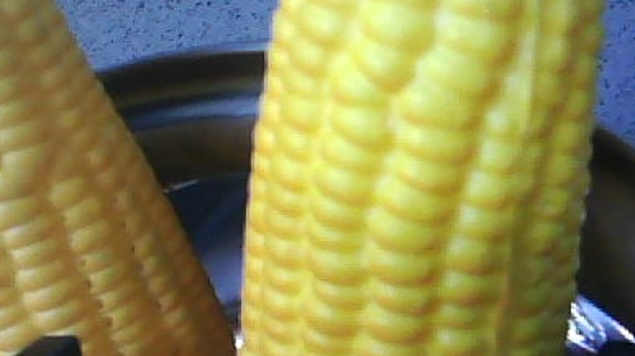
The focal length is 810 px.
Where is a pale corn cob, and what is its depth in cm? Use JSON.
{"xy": [419, 181], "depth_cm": 9.3}
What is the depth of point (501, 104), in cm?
9.0
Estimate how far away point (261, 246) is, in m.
0.108
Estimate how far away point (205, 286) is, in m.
0.148
